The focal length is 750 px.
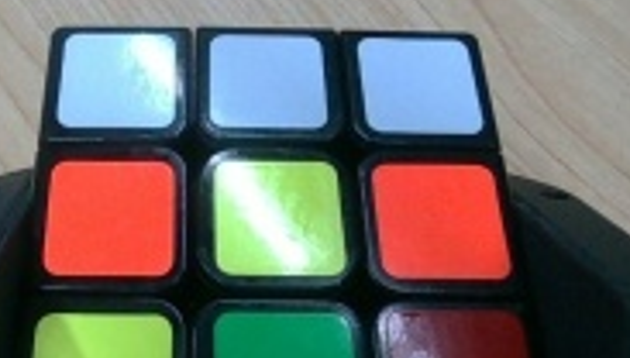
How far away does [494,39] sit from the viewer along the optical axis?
17.6 centimetres

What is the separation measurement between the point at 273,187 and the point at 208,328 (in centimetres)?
1.6

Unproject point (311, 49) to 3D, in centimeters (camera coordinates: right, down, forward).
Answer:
(-0.1, -1.4, 8.5)

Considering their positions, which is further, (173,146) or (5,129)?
(5,129)

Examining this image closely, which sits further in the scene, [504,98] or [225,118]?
[504,98]

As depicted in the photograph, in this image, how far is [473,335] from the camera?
77mm

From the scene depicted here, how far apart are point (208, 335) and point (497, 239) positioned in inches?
1.26

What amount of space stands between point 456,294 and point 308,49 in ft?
0.100

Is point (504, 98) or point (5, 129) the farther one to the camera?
point (504, 98)

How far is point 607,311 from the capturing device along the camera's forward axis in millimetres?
71

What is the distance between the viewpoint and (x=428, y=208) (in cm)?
7.8

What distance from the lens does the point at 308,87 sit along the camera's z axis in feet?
0.268

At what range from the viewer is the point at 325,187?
77 mm

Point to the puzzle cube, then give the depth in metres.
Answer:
(280, 273), 0.074 metres

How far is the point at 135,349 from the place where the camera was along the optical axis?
0.070 meters

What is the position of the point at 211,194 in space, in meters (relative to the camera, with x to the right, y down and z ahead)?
(-0.011, 0.002, 0.076)

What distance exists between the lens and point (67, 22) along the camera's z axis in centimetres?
16.3
